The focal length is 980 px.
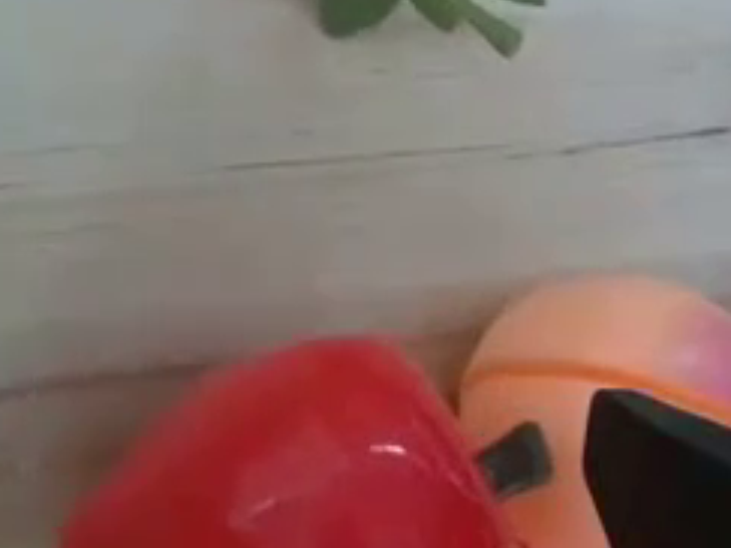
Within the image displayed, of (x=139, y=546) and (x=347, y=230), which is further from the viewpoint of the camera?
(x=347, y=230)

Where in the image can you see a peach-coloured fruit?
(660, 383)

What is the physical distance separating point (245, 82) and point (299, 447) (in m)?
0.07

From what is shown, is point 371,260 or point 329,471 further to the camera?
point 371,260

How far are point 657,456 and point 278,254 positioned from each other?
74 millimetres

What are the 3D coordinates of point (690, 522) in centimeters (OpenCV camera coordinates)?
(2.8, 2.2, 9.5)

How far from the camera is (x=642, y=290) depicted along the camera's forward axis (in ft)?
0.52

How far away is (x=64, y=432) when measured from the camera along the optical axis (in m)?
0.14

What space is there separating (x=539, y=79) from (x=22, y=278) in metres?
0.10

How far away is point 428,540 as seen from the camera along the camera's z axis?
113 millimetres

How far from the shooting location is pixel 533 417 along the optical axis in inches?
5.81

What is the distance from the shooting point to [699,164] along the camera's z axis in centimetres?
19.5

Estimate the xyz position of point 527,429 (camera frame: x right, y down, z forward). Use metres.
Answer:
(0.022, 0.022, 0.147)

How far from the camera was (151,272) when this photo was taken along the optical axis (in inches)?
5.84

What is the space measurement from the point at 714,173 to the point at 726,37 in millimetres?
25

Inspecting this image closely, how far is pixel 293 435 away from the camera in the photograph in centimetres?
11.3

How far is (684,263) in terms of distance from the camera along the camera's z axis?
0.20m
